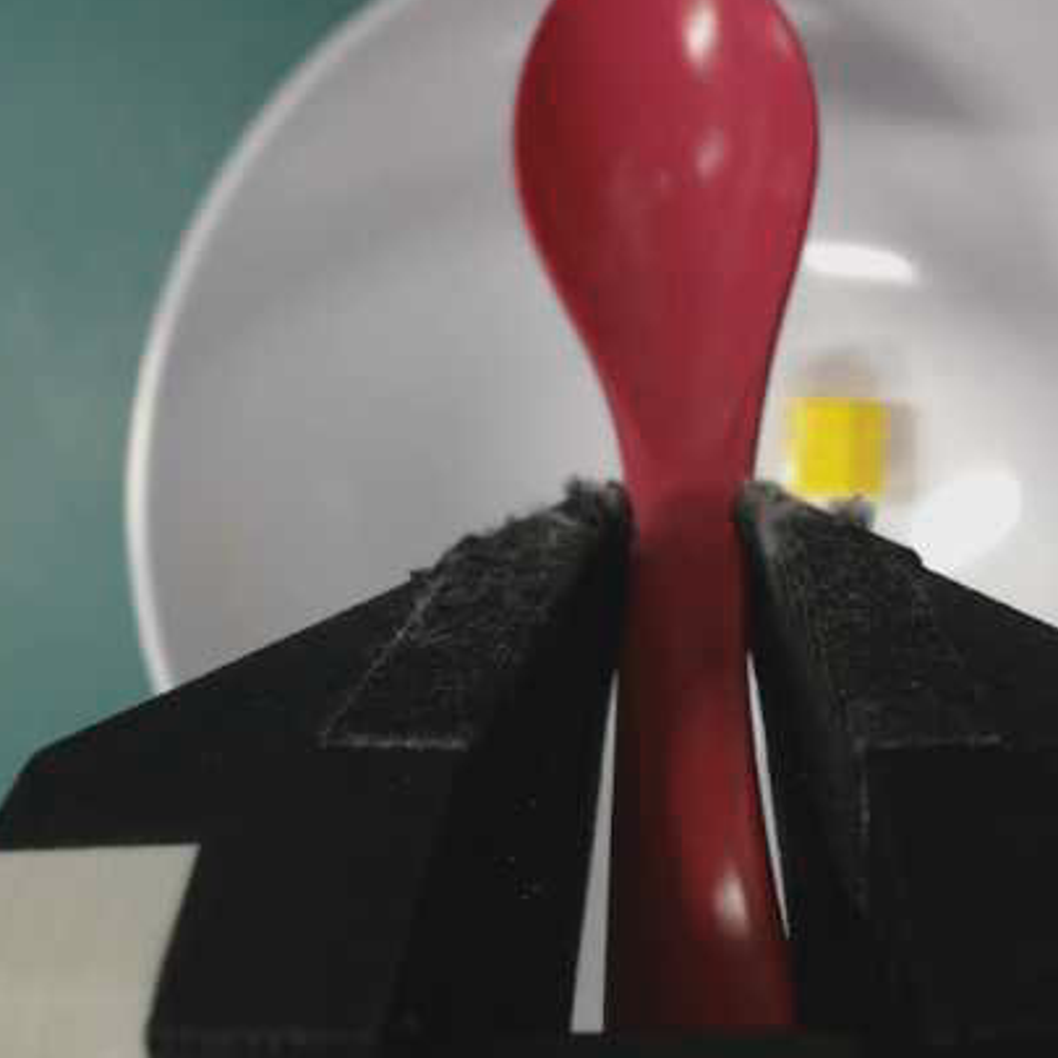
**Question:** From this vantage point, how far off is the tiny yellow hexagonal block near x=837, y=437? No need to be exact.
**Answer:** 25 cm from the camera.

